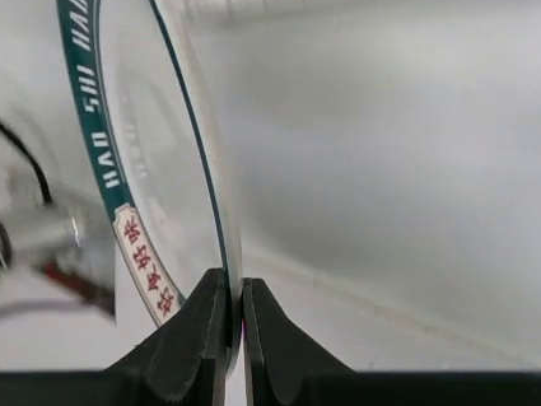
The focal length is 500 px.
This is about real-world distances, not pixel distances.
What is the Euclidean distance between pixel x=197, y=29 and pixel x=479, y=260? Answer: 27.2 centimeters
What is the Euclidean distance between pixel x=9, y=57 and pixel x=17, y=1? Answer: 6.6 centimeters
What is the Euclidean distance between pixel x=462, y=83 and pixel x=122, y=294? Answer: 38.6 centimeters
depth of pixel x=17, y=1 Answer: 53.6 centimeters
How far back is pixel x=122, y=294 relative to pixel x=479, y=260, as seen by the camera? Answer: 20.3 centimeters
how far away is pixel x=197, y=37 from the camera in this shot Answer: 40.6 centimeters
